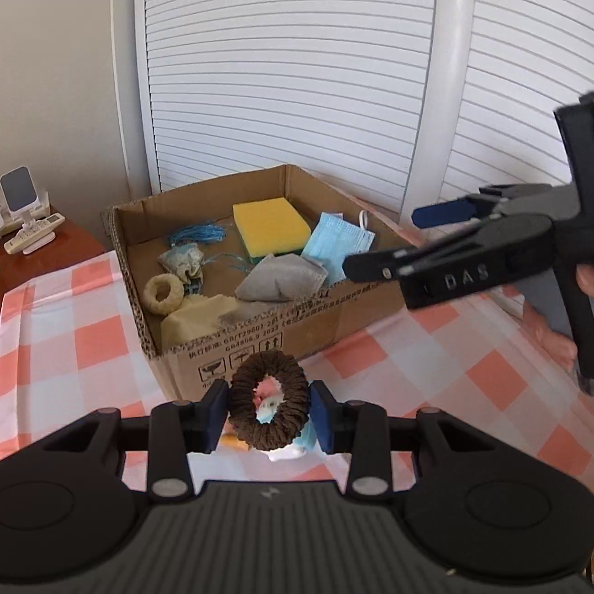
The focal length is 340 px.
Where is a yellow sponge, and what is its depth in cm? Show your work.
Position in the image: (269, 225)
Edges: (240, 233), (303, 219)
Size in pixels = sqrt((303 - 240)^2 + (233 - 219)^2) = 65 px
Real size ≈ 7.3 cm
Depth = focal length * real size / size in pixels = 340 * 7.3 / 65 = 38.2 cm
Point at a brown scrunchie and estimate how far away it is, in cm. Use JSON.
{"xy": [287, 423], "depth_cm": 13.2}
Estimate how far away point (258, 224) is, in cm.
37.2
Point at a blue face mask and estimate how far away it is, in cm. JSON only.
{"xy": [336, 238], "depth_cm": 32.2}
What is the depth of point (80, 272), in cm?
38.1
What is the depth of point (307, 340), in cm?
27.5
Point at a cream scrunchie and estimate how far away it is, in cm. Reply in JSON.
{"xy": [171, 304], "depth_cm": 29.7}
